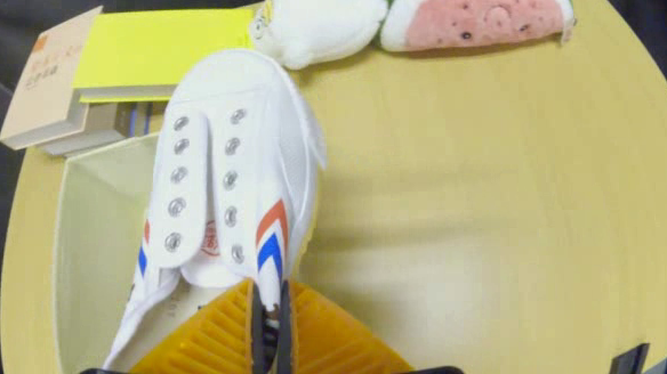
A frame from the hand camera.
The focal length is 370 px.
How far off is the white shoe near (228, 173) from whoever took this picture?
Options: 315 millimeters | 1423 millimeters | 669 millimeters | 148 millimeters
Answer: 148 millimeters
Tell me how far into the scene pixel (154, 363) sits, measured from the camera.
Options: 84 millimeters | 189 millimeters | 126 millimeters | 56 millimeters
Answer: 84 millimeters
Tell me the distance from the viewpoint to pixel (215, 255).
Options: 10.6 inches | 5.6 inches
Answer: 5.6 inches
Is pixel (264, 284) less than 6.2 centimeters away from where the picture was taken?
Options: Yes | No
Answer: No
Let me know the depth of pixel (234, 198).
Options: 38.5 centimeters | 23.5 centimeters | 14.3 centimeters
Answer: 14.3 centimeters
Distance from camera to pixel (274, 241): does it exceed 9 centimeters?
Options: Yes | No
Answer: Yes
